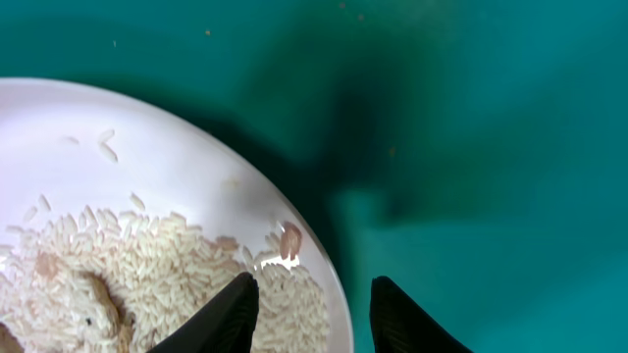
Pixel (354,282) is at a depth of twelve centimetres.
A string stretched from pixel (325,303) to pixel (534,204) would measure eight centimetres.
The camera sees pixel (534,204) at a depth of ten centimetres.
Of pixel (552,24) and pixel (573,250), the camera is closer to pixel (552,24).
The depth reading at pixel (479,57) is nine centimetres.
